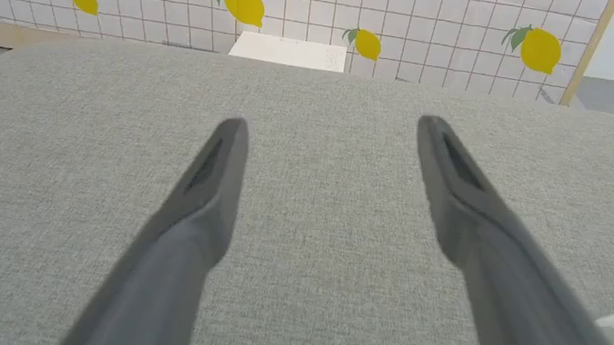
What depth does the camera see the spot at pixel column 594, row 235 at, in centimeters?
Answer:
26.0 centimeters from the camera.
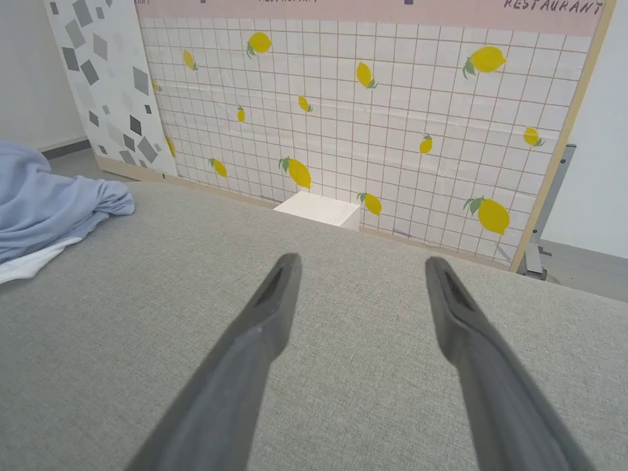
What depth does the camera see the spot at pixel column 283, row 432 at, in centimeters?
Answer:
21.6 centimeters from the camera.
